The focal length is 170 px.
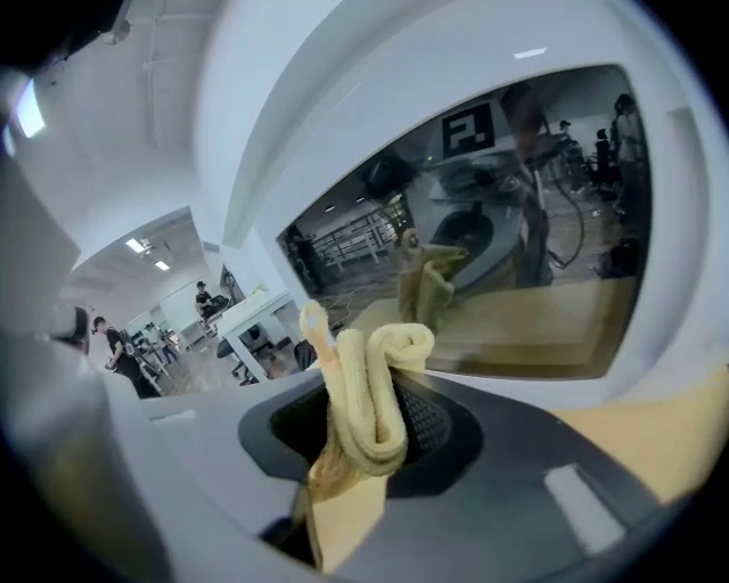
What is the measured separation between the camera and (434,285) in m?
0.102

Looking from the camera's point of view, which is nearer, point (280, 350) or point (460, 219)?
point (460, 219)

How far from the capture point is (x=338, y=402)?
2.73 inches

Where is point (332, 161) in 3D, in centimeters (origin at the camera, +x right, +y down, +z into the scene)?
(-2.0, -7.6, 9.0)

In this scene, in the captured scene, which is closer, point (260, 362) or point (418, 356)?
point (418, 356)

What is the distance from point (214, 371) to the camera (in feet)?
6.920

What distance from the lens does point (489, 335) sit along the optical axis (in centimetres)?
9.6

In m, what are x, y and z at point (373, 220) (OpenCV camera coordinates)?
(0.005, -0.040, 0.101)

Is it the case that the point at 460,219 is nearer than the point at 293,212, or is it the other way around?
the point at 460,219

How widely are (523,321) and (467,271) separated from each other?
0.047m

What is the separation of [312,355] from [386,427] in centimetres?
64.5

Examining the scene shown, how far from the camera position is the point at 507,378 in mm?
101

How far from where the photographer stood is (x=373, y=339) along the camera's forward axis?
3.37 inches

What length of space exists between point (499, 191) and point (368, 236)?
0.251 feet

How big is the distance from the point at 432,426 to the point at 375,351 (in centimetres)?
4.2

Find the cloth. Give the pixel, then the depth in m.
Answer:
(368, 383), 0.074 m

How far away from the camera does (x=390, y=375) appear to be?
0.081m

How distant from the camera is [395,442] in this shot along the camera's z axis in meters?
0.064
